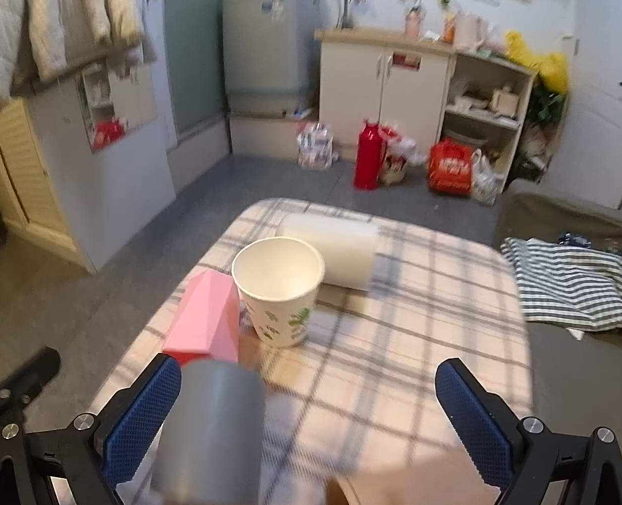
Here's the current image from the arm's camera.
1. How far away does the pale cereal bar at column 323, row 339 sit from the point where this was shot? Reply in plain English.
I don't see any pale cereal bar in this image.
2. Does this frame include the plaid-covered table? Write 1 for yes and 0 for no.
1
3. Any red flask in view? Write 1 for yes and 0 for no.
1
